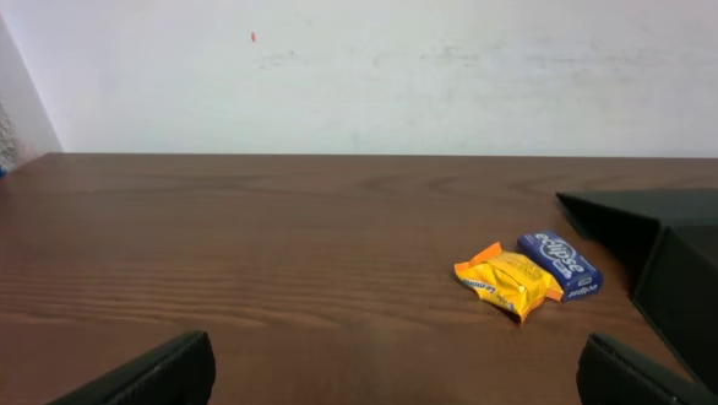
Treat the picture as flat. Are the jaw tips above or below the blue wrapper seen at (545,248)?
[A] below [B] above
A
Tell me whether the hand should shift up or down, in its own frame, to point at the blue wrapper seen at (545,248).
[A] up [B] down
B
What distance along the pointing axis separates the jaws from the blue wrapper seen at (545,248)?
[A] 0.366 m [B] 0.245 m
B
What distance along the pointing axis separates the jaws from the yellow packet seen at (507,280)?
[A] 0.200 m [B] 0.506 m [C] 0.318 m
A
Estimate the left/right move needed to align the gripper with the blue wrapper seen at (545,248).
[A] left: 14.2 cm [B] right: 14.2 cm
B
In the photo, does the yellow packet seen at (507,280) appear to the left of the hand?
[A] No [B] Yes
A
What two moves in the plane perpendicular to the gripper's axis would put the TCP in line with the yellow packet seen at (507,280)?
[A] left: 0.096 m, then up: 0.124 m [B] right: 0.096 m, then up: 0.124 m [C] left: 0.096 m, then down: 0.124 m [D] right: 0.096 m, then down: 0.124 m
D
